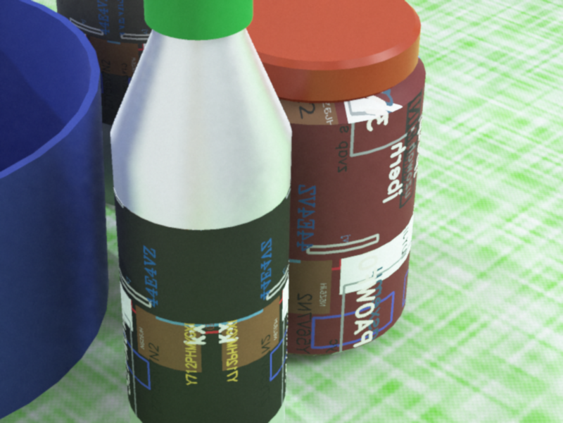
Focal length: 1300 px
1. Taking 20 centimetres as the threshold, is pixel (352, 34) beyond it from the camera? True or false?
True.
2. What is the depth value of pixel (93, 321)?
47.5 centimetres.
3. Camera-to-jar near (345, 160) range?
42.1 centimetres.
4. What's the depth of pixel (196, 276) in this frame?
37.7 centimetres.
5. For pixel (267, 301) and pixel (105, 173), which is farther from the camera?
Pixel (105, 173).
6. From where this photo was taken, how far away is pixel (383, 20)?
42.9 centimetres.
7. Distance of pixel (93, 321) relative to the jar near (345, 160)?
11.9 centimetres.
8. What distance separates pixel (352, 382) from the camera?
46.3 centimetres.
